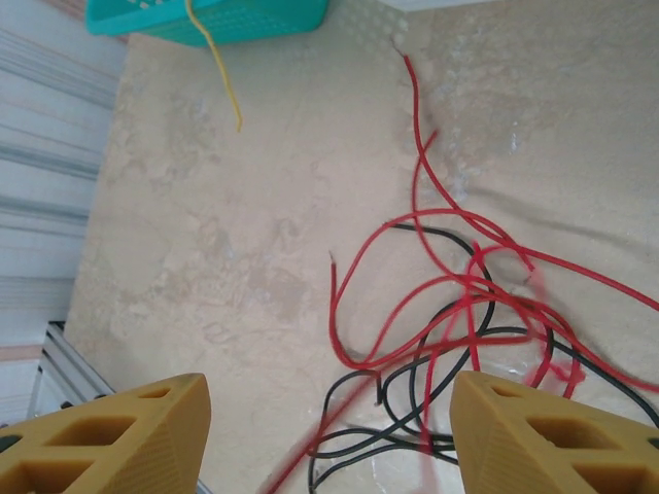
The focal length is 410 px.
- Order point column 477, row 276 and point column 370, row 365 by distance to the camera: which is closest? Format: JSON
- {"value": "point column 477, row 276"}
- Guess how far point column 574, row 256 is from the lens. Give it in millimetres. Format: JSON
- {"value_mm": 214}
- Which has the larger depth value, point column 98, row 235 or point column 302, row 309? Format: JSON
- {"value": "point column 98, row 235"}
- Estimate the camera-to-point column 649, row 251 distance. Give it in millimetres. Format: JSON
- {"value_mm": 195}
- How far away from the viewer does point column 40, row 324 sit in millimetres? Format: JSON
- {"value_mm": 638}
